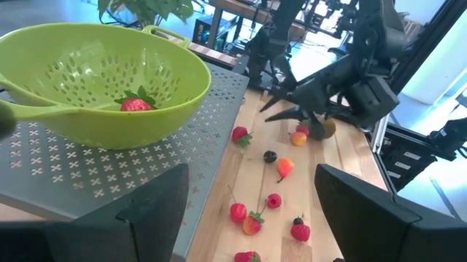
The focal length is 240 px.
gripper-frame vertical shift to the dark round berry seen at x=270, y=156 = down by 140 millimetres
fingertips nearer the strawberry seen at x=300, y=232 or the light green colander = the light green colander
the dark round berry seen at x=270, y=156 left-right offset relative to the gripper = right by 56 millimetres
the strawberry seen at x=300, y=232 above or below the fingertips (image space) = below
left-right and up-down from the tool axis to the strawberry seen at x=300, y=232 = right by 84 millimetres, down by 193 millimetres
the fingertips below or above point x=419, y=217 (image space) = above
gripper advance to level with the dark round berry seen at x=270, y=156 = 314 millimetres
